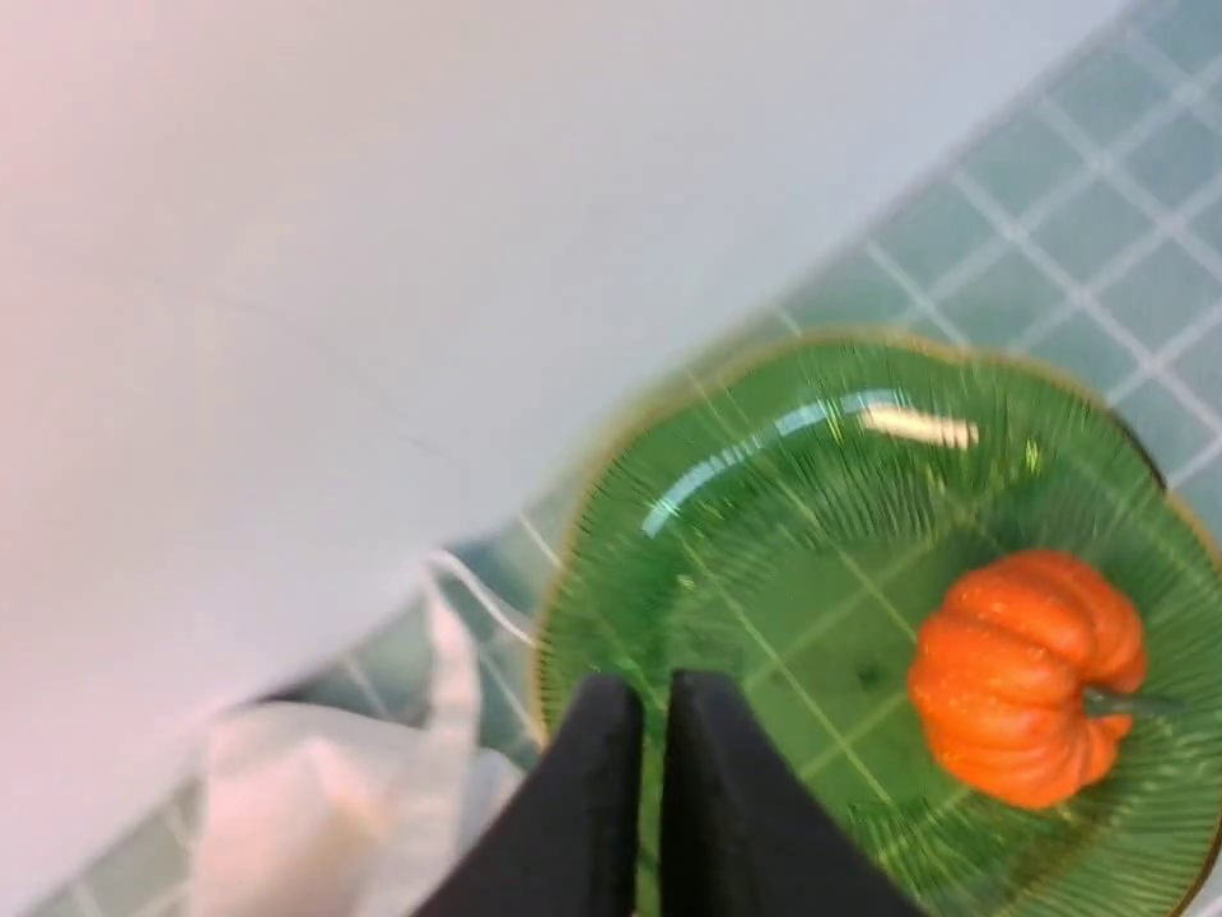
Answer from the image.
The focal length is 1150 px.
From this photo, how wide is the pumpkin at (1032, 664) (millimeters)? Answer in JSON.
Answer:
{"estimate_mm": 75}
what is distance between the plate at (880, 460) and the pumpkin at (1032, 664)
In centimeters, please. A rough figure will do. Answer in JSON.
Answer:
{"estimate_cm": 12}
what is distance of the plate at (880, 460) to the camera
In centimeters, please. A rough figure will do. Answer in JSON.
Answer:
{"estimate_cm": 48}
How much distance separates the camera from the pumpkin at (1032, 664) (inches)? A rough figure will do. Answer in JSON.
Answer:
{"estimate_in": 15}
